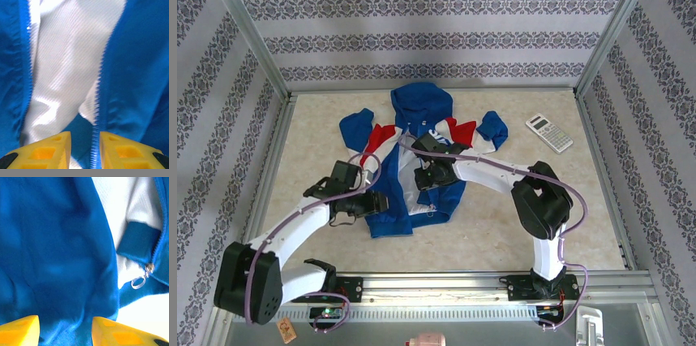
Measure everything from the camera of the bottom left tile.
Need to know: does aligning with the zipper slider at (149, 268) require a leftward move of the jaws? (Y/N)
N

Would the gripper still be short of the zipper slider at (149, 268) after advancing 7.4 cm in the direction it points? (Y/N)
Y

